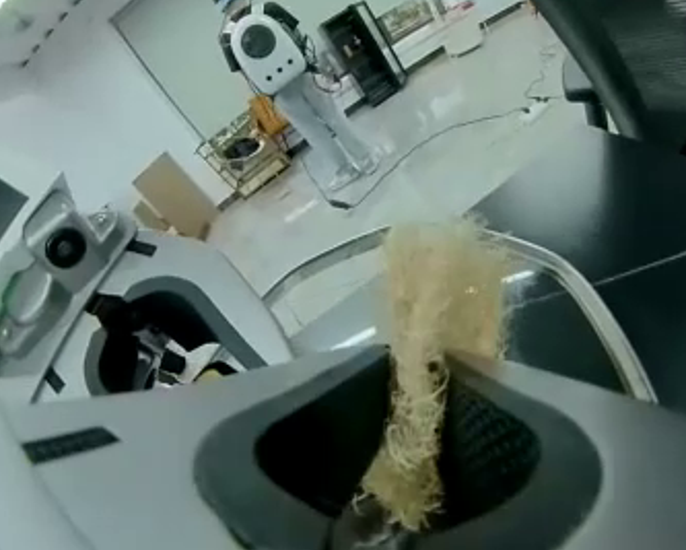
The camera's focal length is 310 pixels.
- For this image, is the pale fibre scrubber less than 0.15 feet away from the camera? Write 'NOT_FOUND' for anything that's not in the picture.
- no
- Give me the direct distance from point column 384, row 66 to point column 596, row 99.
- 10.4 feet
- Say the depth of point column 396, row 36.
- 9.6 feet
